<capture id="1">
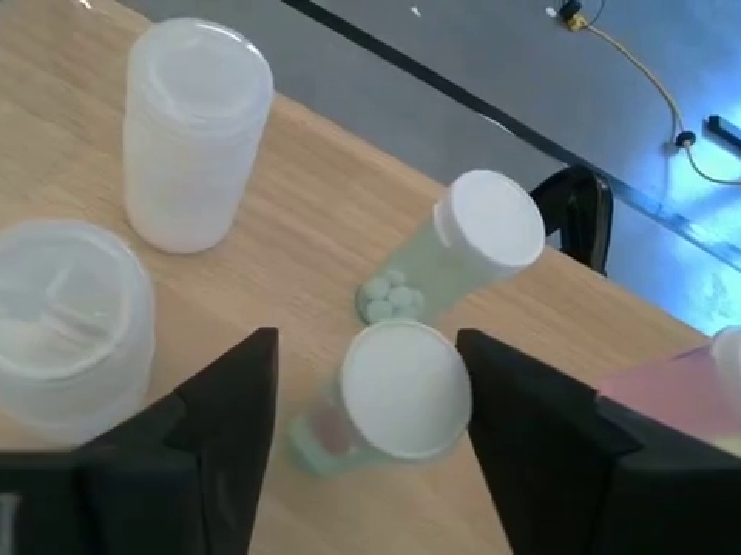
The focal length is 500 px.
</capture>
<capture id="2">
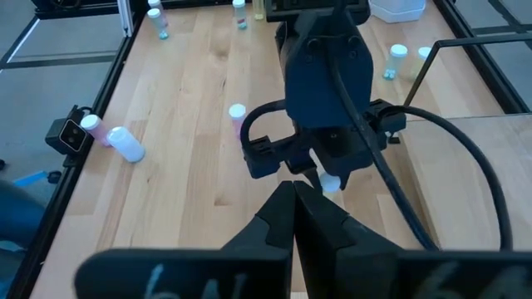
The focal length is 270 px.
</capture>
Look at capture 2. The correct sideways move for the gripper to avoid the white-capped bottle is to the right.
